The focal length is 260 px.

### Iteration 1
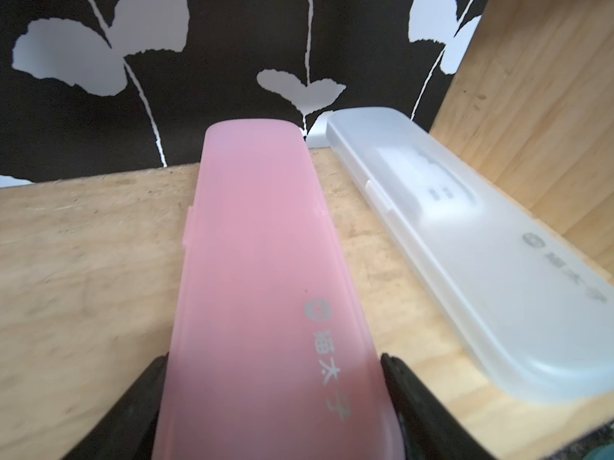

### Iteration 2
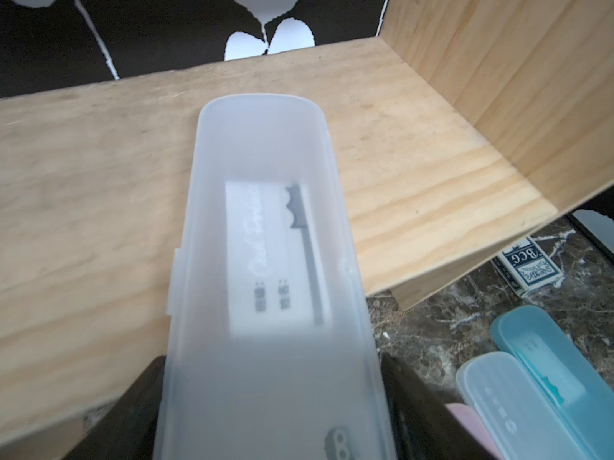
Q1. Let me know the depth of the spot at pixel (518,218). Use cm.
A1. The depth at the spot at pixel (518,218) is 15.7 cm.

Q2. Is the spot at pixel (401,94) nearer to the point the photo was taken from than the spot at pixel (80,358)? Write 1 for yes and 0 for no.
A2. 0

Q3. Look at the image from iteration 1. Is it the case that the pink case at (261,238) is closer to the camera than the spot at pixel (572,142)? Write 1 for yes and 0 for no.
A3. 1

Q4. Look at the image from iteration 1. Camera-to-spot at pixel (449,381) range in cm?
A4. Along the camera's viewing axis, the spot at pixel (449,381) is 11.2 cm out.

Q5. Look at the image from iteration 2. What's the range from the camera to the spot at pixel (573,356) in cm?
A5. The camera is separated from the spot at pixel (573,356) by 32.4 cm.

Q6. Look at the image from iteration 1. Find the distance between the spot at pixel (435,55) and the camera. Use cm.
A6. The spot at pixel (435,55) lies at roughly 36.5 cm from the camera.

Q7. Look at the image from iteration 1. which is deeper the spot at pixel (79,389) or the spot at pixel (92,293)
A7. For the spot at pixel (79,389) versus the spot at pixel (92,293), the deeper object is the spot at pixel (92,293).

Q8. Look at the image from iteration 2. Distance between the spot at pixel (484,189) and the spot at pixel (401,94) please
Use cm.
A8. The Euclidean distance from the spot at pixel (484,189) to the spot at pixel (401,94) measures 9.1 cm.

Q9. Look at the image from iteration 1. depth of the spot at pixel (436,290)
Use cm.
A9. Along the camera's viewing axis, the spot at pixel (436,290) is 12.9 cm out.

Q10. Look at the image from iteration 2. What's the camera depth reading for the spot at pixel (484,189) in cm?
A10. The spot at pixel (484,189) has a depth from the camera of 16.4 cm.

